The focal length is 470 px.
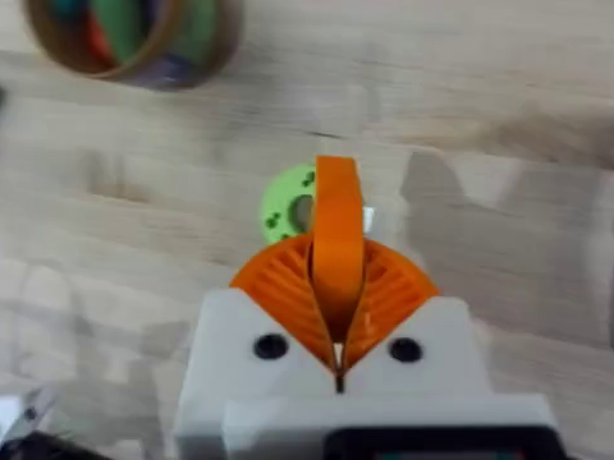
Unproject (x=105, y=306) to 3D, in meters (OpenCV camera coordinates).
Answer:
(-0.214, 0.081, 0.509)

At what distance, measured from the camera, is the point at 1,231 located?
0.544 m

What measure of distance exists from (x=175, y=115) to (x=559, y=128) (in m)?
0.341

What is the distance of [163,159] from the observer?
1.537 ft

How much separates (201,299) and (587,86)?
1.263 feet

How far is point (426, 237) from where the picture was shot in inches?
15.45

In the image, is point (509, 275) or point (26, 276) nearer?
point (509, 275)

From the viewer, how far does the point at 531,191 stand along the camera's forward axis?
36.3cm

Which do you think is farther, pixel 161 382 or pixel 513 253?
pixel 161 382

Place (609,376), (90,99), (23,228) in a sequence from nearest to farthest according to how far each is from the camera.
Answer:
(609,376)
(90,99)
(23,228)

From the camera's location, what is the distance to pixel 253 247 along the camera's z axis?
446 millimetres

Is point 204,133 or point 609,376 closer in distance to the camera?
point 609,376

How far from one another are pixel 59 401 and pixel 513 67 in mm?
577

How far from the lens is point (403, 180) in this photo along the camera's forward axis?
39.4cm

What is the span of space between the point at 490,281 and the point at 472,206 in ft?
0.209

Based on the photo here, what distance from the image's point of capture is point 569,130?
350mm

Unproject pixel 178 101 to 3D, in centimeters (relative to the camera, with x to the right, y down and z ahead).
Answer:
(-12.4, -12.5, 45.6)

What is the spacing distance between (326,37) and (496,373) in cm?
32.0

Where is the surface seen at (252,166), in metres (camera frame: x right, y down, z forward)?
(-0.050, -0.059, 0.438)

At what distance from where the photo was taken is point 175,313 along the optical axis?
0.482 metres

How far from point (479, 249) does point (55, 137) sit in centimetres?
44.4

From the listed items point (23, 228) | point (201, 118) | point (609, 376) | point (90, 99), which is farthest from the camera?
point (23, 228)

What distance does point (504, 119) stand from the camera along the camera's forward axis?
1.195 feet
